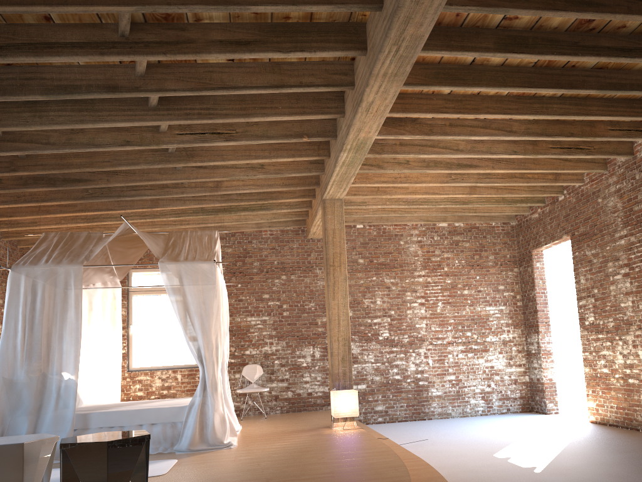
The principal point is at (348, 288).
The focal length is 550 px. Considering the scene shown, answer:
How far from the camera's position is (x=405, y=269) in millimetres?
10478

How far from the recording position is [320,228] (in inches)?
369

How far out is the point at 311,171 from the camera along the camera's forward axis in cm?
733

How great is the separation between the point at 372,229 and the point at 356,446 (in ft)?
18.1

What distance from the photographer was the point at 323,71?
5.03m

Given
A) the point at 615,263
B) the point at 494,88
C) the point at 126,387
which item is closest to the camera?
the point at 494,88

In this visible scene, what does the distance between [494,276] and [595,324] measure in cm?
261

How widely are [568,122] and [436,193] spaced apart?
8.28 feet

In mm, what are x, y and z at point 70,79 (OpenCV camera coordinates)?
(-2350, -1763, 4659)

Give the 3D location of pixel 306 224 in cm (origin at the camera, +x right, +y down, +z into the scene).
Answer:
(-76, -116, 1008)

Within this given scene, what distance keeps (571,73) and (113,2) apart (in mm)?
4163

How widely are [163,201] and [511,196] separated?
19.0 feet

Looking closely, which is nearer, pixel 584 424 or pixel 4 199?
pixel 4 199

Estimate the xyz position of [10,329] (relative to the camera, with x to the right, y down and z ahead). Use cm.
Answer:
(-362, 44, 593)

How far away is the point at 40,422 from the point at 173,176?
325 cm

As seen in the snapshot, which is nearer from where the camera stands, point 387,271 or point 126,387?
point 126,387

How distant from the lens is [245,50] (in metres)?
4.32

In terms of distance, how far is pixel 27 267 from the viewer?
609cm

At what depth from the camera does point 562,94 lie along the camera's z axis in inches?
237

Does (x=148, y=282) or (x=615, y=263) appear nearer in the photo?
(x=615, y=263)

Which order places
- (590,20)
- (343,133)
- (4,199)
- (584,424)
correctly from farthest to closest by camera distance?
(584,424) → (4,199) → (343,133) → (590,20)

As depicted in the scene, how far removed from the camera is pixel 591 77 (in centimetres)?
548

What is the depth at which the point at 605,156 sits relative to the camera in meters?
7.42
